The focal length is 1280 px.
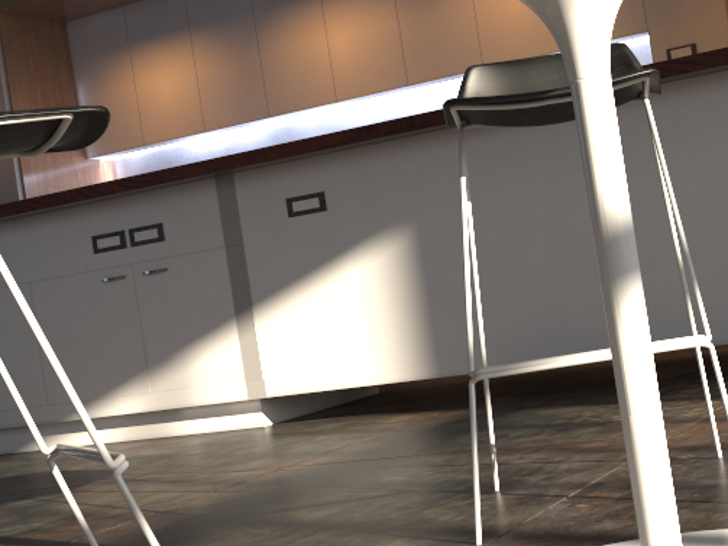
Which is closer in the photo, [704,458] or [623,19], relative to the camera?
[704,458]

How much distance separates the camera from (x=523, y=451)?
3.00m

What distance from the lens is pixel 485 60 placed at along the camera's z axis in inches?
276

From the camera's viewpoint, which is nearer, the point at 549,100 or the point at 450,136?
the point at 549,100

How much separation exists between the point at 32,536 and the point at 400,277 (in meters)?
1.66

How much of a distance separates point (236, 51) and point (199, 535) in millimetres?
5615

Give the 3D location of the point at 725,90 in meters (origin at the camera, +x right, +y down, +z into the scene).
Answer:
(1.06, -0.54, 3.67)

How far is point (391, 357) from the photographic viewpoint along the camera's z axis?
14.3ft

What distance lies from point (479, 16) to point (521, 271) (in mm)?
3272

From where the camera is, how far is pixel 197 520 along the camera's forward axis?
2.81m

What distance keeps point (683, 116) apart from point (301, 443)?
4.98 ft

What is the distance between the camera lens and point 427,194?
4233mm

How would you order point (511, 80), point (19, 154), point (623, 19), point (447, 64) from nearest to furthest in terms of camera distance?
point (19, 154) → point (511, 80) → point (623, 19) → point (447, 64)

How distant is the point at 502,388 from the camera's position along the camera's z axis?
4.65 meters

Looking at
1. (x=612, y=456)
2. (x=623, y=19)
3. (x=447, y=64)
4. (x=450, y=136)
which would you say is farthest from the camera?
(x=447, y=64)

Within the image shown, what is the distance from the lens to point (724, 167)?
3690 mm

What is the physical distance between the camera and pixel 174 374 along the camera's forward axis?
15.9 feet

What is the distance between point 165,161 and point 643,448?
286 inches

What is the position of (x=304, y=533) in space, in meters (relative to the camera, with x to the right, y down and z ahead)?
(-0.11, 0.49, 2.43)

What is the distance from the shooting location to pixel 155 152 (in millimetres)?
8595

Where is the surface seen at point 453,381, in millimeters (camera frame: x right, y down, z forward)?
(374, 451, 5335)

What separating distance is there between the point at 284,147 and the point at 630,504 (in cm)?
247

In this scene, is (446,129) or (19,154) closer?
(19,154)
